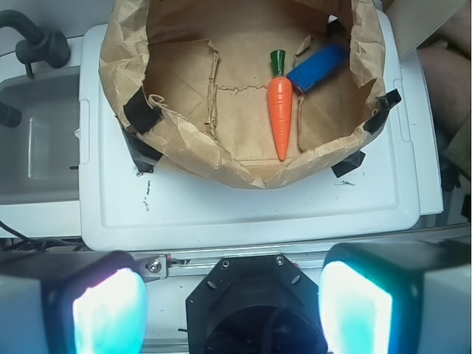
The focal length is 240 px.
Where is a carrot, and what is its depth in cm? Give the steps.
Position in the image: (280, 114)
Edges: (277, 156), (282, 50)
Span in pixels = √((282 - 277)² + (156 - 50)²) = 106 px
Real span ≈ 12.5 cm
Distance = focal length · real span / span in pixels = 240 · 12.5 / 106 = 28.3 cm
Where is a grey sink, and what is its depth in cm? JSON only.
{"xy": [37, 148], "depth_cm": 36.8}
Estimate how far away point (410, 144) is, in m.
0.29
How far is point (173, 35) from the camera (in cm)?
30.0
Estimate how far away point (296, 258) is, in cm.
28.4
